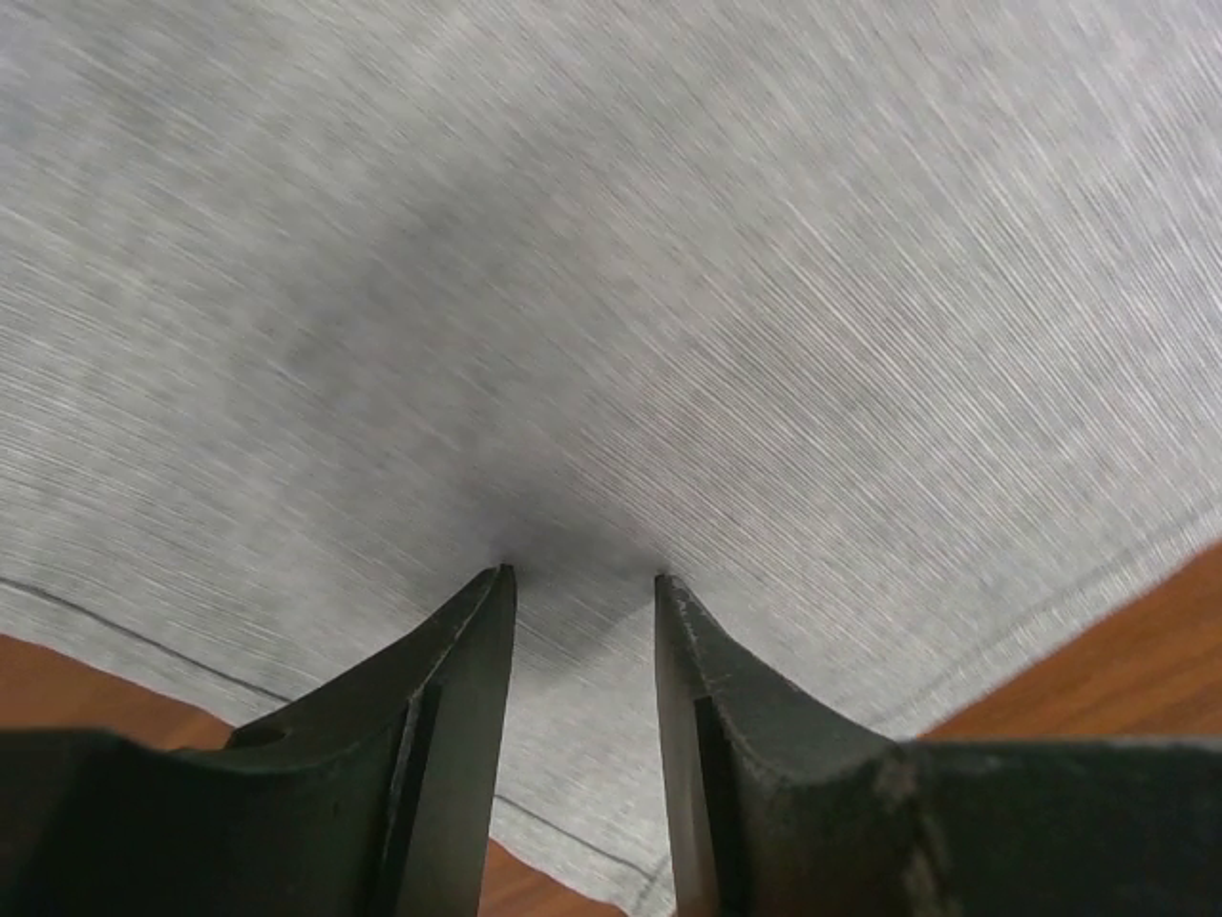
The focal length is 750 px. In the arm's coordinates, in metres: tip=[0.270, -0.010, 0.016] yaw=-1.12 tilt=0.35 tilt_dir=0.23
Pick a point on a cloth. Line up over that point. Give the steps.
Cloth: at (808, 306)
Going straight down, the gripper lands at: (581, 567)
Offset right in the image: about 0.041 m
Offset up in the image: about 0.055 m
Image right, in the arm's axes = (cos(yaw), sin(yaw)) = (cos(-1.12), sin(-1.12)) = (0.436, -0.900)
Image up, in the arm's axes = (-sin(yaw), cos(yaw)) = (0.900, 0.436)
Move = offset right * image right + offset up * image up = 0.041 * (0.436, -0.900) + 0.055 * (0.900, 0.436) = (0.067, -0.013) m
Goal = tip + move = (0.270, -0.010) + (0.067, -0.013) = (0.337, -0.023) m
Distance to move = sqrt(0.067^2 + (-0.013)^2) = 0.068 m
Lined up already (within 0.02 m)? 0.068 >= 0.02, so no
